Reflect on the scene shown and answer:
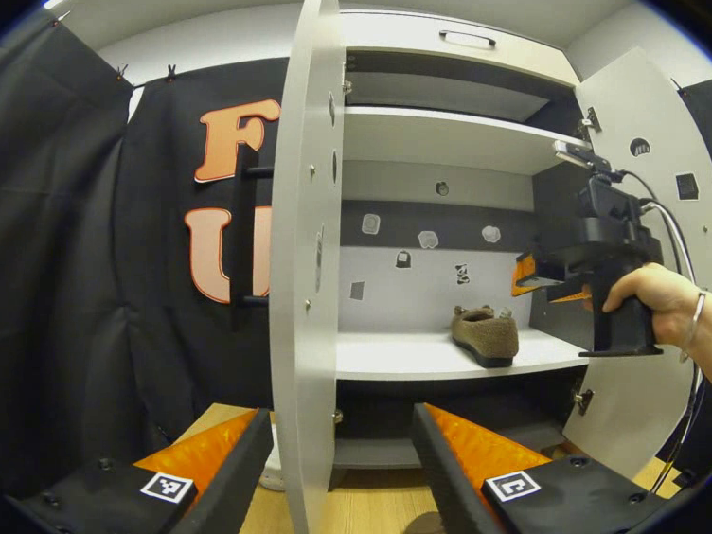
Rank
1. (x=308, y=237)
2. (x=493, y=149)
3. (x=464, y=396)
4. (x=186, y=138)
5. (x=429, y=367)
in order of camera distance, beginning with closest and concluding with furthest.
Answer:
(x=308, y=237)
(x=429, y=367)
(x=493, y=149)
(x=464, y=396)
(x=186, y=138)

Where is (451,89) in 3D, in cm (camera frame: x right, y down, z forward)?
(22.0, -45.5, 55.0)

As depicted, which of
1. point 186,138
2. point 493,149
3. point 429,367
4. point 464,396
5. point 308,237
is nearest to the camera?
point 308,237

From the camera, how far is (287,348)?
161 mm

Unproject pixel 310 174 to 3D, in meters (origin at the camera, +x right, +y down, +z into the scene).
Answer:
(-0.030, -0.069, 0.190)

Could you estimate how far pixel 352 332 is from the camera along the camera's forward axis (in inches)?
25.93

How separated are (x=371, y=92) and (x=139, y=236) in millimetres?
793

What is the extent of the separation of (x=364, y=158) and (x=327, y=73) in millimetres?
444

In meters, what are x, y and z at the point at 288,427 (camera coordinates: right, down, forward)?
(-0.041, 0.114, 0.162)

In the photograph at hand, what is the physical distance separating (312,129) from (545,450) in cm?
67.9

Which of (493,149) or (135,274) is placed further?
(135,274)

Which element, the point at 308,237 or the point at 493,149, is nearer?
the point at 308,237

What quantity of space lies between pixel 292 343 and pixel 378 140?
519mm

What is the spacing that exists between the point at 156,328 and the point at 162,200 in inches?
17.94

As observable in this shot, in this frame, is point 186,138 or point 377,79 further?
point 186,138

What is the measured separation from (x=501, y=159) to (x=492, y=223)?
188mm

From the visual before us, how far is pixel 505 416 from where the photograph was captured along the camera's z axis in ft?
1.733

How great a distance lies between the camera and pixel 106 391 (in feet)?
1.851

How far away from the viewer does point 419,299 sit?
0.707m

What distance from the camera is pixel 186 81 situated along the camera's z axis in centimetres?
83.1

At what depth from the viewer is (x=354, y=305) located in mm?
706

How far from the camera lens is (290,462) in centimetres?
16.2

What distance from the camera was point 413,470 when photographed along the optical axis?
1.665 ft
